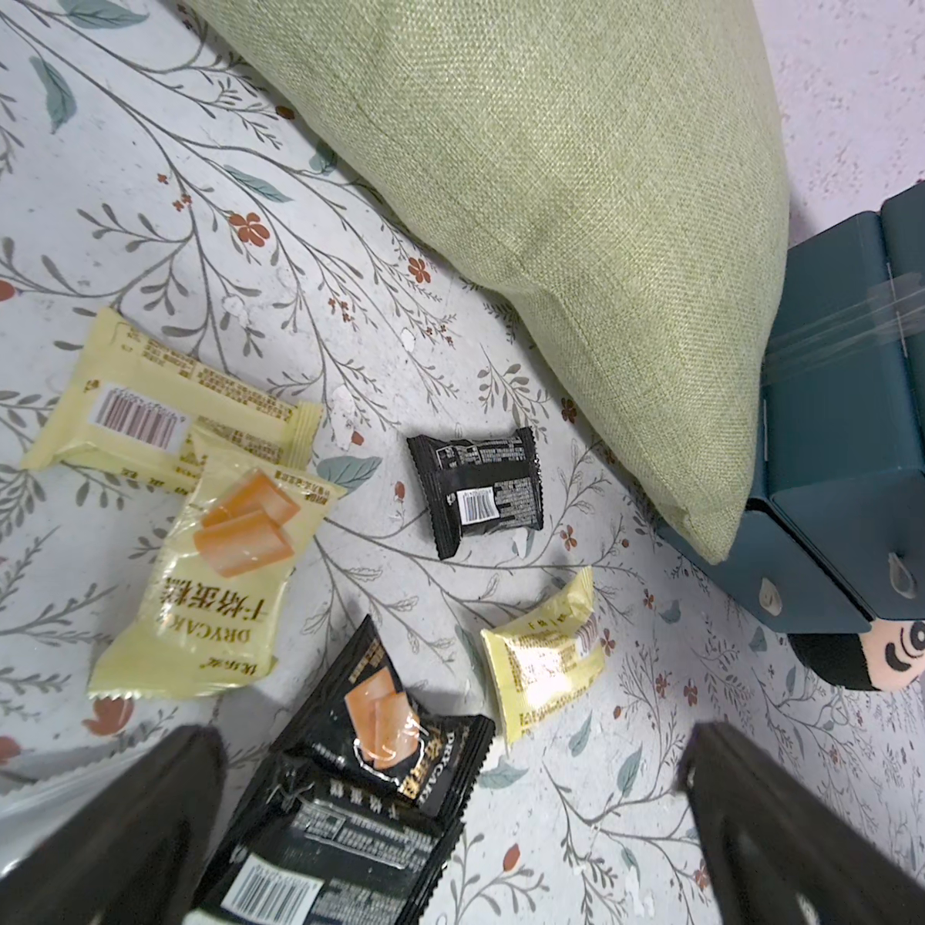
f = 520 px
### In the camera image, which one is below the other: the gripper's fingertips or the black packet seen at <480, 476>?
The gripper's fingertips

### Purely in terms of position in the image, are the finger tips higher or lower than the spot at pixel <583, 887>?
Higher

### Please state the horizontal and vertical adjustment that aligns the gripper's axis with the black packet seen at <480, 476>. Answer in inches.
right 0.2 and down 1.2

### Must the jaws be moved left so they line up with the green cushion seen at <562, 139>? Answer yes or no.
No

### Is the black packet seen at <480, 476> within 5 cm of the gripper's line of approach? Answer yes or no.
Yes

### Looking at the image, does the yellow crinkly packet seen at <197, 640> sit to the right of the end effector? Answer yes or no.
No

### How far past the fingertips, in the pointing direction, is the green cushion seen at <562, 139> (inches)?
6.5

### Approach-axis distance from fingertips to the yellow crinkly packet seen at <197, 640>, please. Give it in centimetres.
5.3

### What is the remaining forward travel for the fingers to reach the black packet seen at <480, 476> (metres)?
0.154

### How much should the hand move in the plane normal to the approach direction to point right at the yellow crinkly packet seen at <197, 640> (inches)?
left 3.2 and down 1.1

